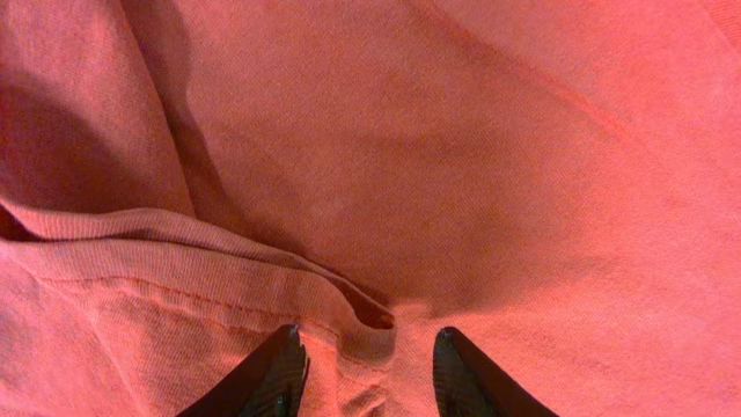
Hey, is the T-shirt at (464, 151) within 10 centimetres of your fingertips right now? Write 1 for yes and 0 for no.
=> 1
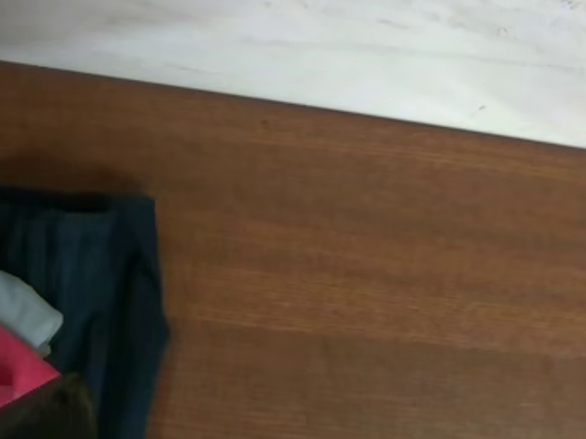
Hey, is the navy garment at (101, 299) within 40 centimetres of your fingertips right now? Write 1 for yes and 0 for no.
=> 1
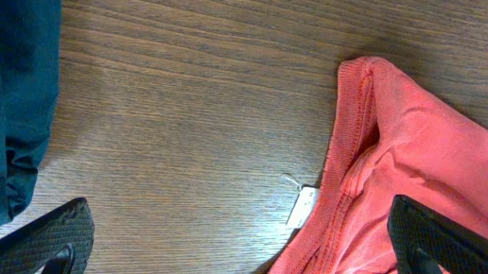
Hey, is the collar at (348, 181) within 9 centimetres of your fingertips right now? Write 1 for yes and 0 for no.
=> 0
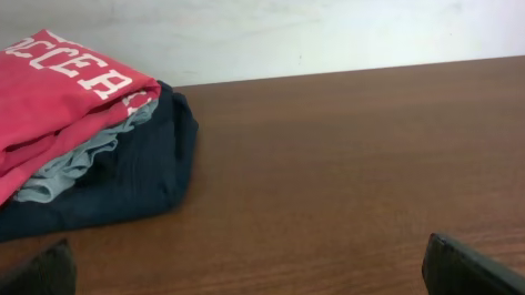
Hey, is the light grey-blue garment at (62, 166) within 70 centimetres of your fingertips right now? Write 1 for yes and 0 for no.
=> 1
